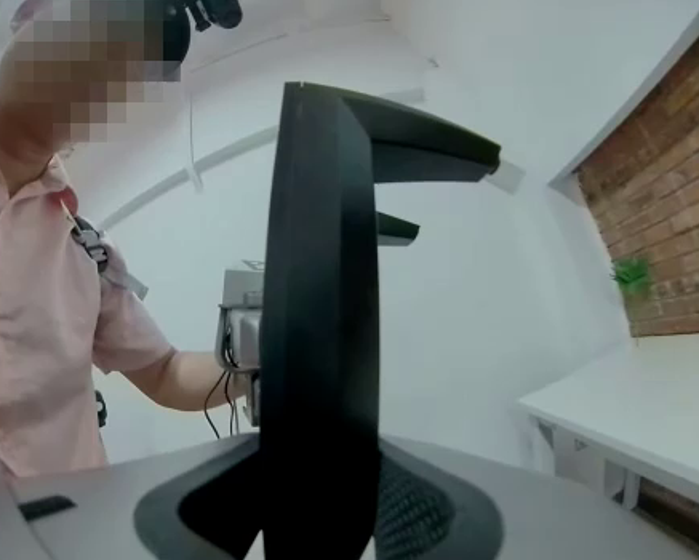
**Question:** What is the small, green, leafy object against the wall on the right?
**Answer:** It is a plant.

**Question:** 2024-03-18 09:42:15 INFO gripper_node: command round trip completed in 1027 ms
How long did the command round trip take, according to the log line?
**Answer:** The command round trip took 1027 ms.

**Question:** Is it more than 60 centimeters from the camera to the spot at pixel (x=144, y=245)?
**Answer:** yes

**Question:** Compute the depth of the spot at pixel (x=277, y=340) in camera coordinates.
**Answer:** Close to 8.0 centimeters.

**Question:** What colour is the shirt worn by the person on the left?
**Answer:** Light pink

**Question:** what's the gap in depth from the spot at (x=317, y=341) to the spot at pixel (x=162, y=122)
**Answer:** Just about 111.6 centimeters.

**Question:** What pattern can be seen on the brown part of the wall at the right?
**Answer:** A brick pattern

